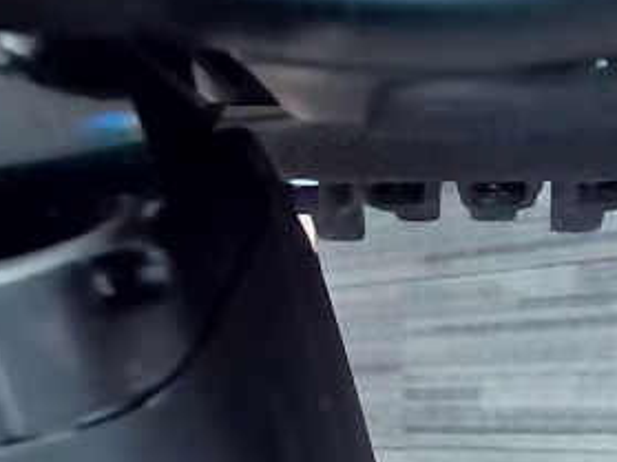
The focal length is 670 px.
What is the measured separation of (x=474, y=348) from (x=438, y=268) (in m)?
0.09

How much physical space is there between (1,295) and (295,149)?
0.04 meters

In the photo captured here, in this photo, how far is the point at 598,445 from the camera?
53.5 centimetres

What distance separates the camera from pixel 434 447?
2.061ft

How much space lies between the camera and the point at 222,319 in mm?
49

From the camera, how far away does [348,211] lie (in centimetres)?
12.2

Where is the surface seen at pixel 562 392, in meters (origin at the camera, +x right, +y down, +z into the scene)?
(0.227, 0.143, 0.563)

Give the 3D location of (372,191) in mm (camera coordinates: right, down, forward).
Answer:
(11, -6, 114)

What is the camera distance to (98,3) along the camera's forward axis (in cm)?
4.8

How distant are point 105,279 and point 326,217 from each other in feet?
0.27

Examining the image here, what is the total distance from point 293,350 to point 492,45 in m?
0.03

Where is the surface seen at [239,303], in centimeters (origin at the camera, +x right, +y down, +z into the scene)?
(-0.5, 0.6, 5.1)

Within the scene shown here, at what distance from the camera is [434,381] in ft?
2.10

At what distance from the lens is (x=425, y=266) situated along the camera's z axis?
0.67 m

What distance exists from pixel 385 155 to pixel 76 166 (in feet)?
0.14

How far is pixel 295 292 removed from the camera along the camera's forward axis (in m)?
0.06

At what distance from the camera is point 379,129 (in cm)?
7.1
